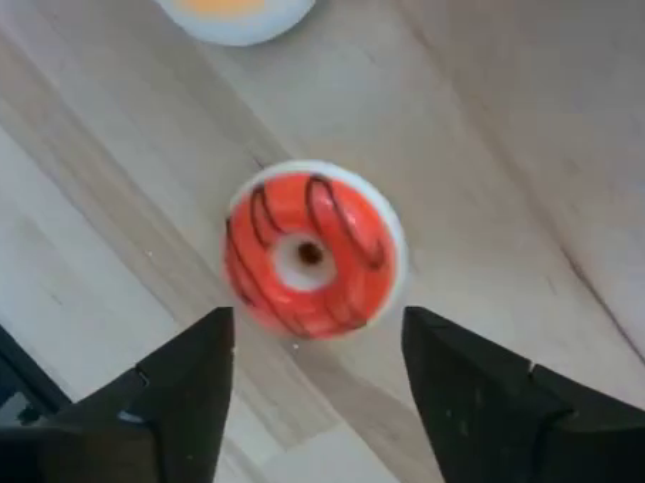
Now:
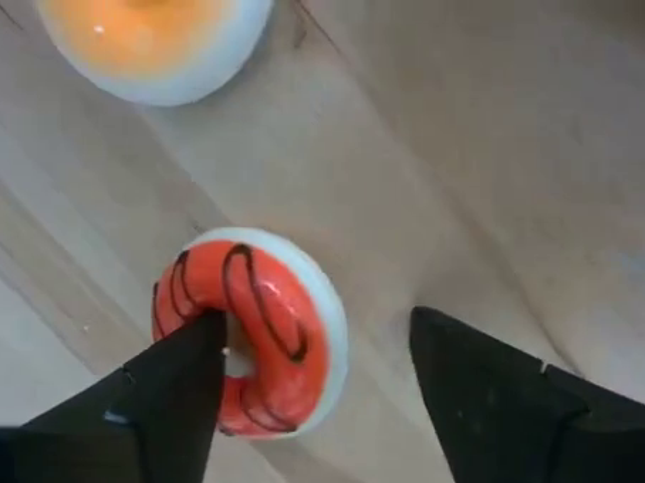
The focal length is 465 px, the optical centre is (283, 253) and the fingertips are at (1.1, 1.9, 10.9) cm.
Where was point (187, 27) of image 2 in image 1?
out of view
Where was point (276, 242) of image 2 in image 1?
[345, 173]
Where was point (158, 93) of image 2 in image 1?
[232, 32]
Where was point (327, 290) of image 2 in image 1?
[391, 214]
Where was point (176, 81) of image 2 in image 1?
[250, 23]
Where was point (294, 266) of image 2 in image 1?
[366, 193]
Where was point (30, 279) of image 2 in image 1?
[100, 208]
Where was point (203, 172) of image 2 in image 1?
[266, 110]
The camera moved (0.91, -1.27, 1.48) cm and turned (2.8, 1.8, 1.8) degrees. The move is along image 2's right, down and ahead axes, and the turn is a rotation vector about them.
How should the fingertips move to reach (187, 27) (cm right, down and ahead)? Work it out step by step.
In image 1: out of view, so can't triangulate
Depth ~ 8.3 cm
Right of the camera = (x - centre x) * depth / focal length = (187 - 283) * 8.3 / 465 = -1.7 cm
Down from the camera = (y - centre y) * depth / focal length = (27 - 253) * 8.3 / 465 = -4.0 cm
Offset = (right, down, depth) - fingertips = (-1.7, -4.0, 8.3) - (1.1, 1.9, 10.9) = (-2.8, -5.9, -2.6) cm
Between the fingers? no
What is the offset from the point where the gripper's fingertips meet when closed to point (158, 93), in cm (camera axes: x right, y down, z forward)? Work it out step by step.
In image 1: (232, 32)
Lens distortion: small
Corrected for the turn = (232, 32) rotated by (-2.8, -1.8, -1.8) degrees = (212, 60)
Parallax in x = 212 - 158 = 54 px
Pixels from centre = 212 - 283 = -71 px
Depth = (focal length * move right - pixels from centre * move ahead) / parallax = (465 * 0.91 - (-71) * 1.48) / 54 = (423.15 - (-105.08)) / 54 = 528.23 / 54 = 9.8 cm
Right of the camera = (x - centre x) * depth / focal length = (158 - 283) * 9.8 / 465 = -2.6 cm
Down from the camera = (y - centre y) * depth / focal length = (93 - 253) * 9.8 / 465 = -3.4 cm
Offset = (right, down, depth) - fingertips = (-2.6, -3.4, 9.8) - (1.1, 1.9, 10.9) = (-3.7, -5.3, -1.1) cm
Between the fingers? no
